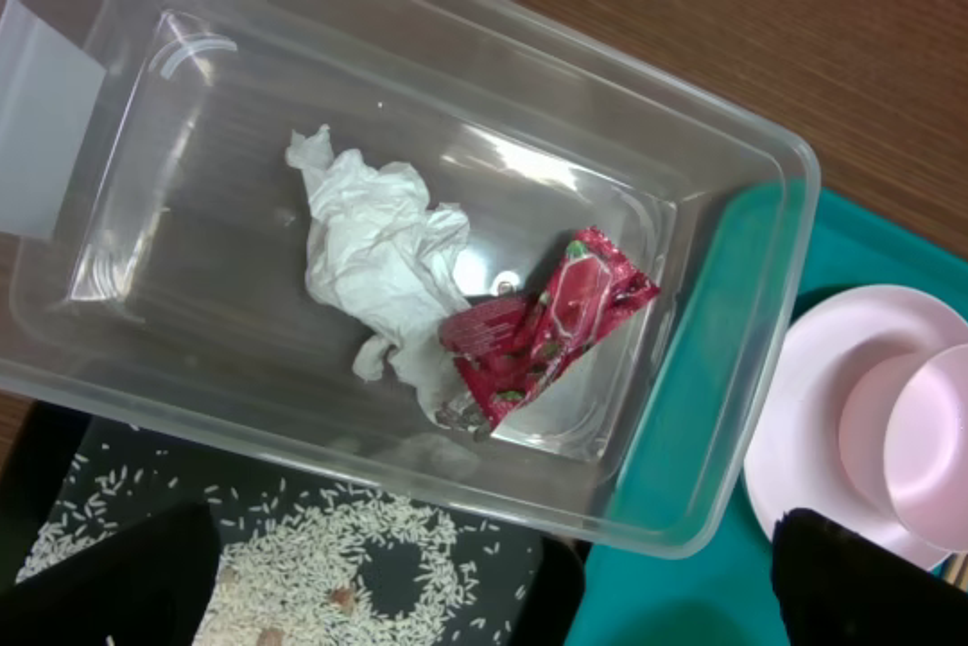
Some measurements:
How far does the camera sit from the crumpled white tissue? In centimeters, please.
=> 26.2 cm
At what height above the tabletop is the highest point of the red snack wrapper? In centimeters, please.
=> 5.9 cm
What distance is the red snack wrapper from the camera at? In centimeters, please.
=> 28.7 cm
